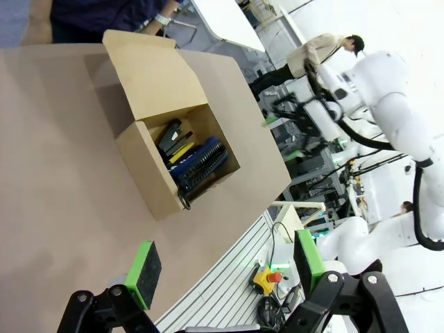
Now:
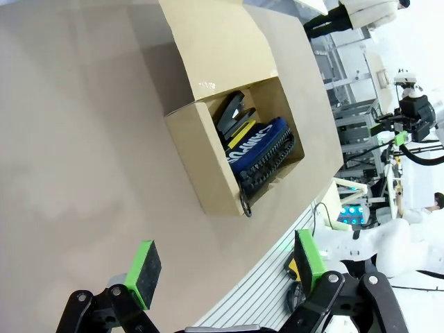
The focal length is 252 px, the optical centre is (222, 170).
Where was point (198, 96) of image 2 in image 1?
[137, 117]
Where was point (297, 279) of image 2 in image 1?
[266, 295]
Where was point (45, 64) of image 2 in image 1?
[24, 97]
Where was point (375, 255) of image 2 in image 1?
[336, 258]
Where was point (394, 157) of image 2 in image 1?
[354, 177]
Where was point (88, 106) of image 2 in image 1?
[56, 129]
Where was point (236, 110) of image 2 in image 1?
[175, 133]
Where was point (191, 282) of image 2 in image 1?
hidden
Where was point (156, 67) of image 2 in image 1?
[107, 102]
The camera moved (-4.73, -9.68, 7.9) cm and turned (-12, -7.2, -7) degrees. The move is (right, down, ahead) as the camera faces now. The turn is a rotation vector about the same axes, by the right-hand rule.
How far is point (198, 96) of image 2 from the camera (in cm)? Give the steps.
Same point in image 1: (137, 117)
Lens distortion: too large to triangulate
Estimated depth ≈ 33.3 cm
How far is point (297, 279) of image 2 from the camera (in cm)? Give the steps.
Same point in image 1: (266, 295)
Lens distortion: too large to triangulate
Estimated depth ≈ 82.2 cm
